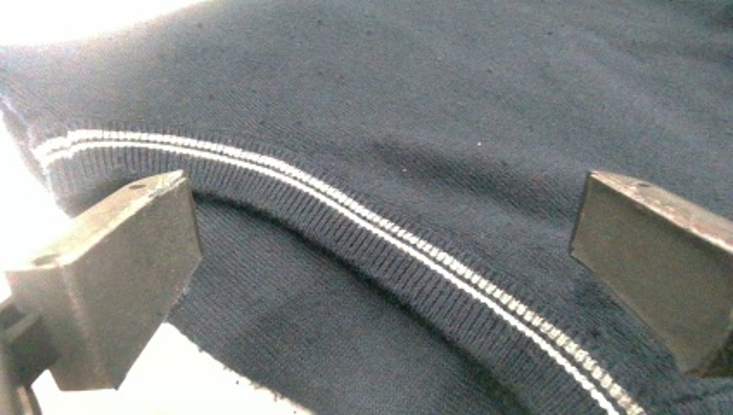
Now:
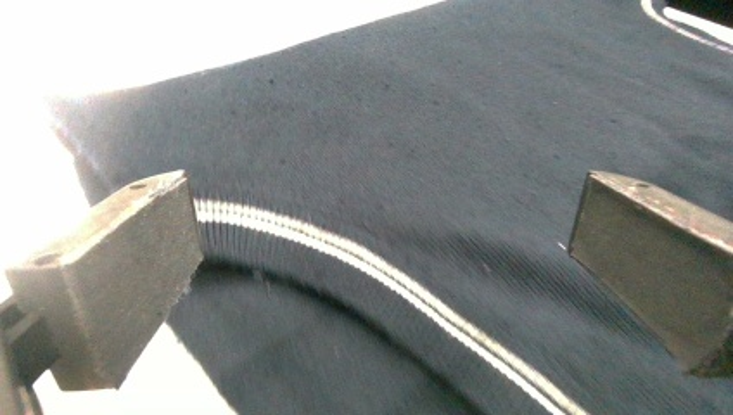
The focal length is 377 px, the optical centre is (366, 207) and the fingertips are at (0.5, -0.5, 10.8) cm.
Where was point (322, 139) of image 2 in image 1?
[251, 74]
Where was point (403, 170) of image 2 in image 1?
[330, 94]
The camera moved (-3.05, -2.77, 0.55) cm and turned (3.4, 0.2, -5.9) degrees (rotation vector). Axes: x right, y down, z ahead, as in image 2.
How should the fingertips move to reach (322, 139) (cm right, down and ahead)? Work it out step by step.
Match in image 1: (251, 74)
Lens distortion: small
Corrected for the turn = (251, 74) rotated by (-3.4, -0.2, 5.9) degrees = (265, 88)
Parallax in x = 265 - 322 = -57 px
Pixels from centre = 265 - 366 = -101 px
Depth = (focal length * move right - pixels from centre * move ahead) / parallax = (377 * (-3.05) - (-101) * 0.55) / (-57) = (-1149.85 - (-55.55)) / (-57) = -1094.3 / (-57) = 19.2 cm
Right of the camera = (x - centre x) * depth / focal length = (322 - 366) * 19.2 / 377 = -2.2 cm
Down from the camera = (y - centre y) * depth / focal length = (139 - 207) * 19.2 / 377 = -3.5 cm
From the fingertips = (right, down, depth) - fingertips = (-2.2, -3.5, 19.2) - (0.5, -0.5, 10.8) = (-2.7, -3.0, 8.4) cm
If I closed now, would that point be between the fingertips? no
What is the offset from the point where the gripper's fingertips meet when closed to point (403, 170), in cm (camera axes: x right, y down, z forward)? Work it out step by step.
Match in image 1: (330, 94)
Lens distortion: small
Corrected for the turn = (330, 94) rotated by (-3.4, -0.2, 5.9) degrees = (340, 115)
Parallax in x = 340 - 403 = -63 px
Pixels from centre = 340 - 366 = -26 px
Depth = (focal length * move right - pixels from centre * move ahead) / parallax = (377 * (-3.05) - (-26) * 0.55) / (-63) = (-1149.85 - (-14.3)) / (-63) = -1135.55 / (-63) = 18.0 cm
Right of the camera = (x - centre x) * depth / focal length = (403 - 366) * 18.0 / 377 = 1.8 cm
Down from the camera = (y - centre y) * depth / focal length = (170 - 207) * 18.0 / 377 = -1.8 cm
From the fingertips = (right, down, depth) - fingertips = (1.8, -1.8, 18.0) - (0.5, -0.5, 10.8) = (1.3, -1.3, 7.2) cm
If I closed now, would that point be between the fingertips? no
